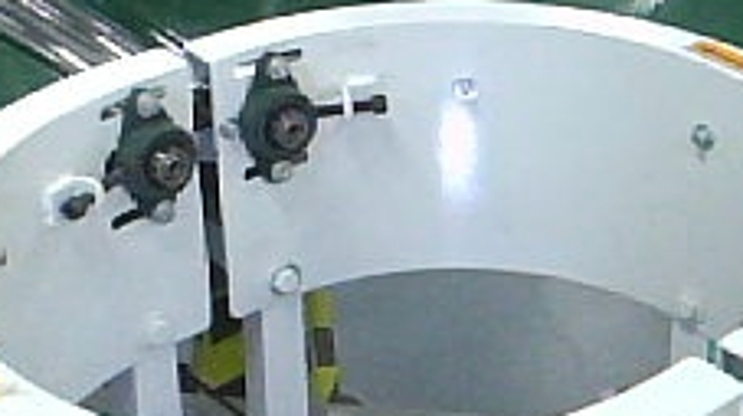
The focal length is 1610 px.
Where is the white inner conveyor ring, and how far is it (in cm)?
(463, 257), 135.6 cm
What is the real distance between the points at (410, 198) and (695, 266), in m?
0.243
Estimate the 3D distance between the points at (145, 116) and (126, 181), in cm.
4.9
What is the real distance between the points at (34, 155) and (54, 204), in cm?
4.2
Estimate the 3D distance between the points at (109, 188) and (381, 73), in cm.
24.1
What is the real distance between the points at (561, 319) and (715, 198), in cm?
120.8
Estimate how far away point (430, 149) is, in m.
1.310
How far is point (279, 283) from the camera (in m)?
1.309
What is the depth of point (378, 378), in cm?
221.7
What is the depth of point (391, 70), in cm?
127.3
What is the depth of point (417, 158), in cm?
131.3
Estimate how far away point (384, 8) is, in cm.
128.0
